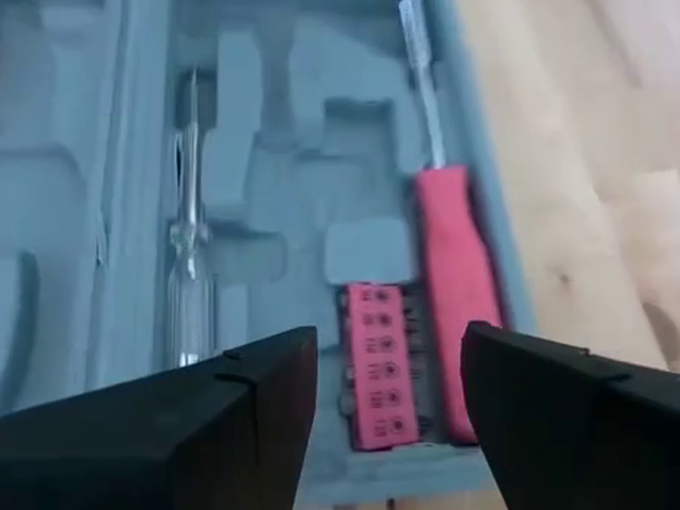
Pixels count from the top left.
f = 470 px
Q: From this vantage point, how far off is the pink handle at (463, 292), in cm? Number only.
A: 15
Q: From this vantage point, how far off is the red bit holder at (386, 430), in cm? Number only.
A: 14
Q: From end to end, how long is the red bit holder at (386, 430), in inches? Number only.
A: 2
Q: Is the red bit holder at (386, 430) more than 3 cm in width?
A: No
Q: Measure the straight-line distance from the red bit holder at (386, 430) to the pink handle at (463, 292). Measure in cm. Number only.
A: 5
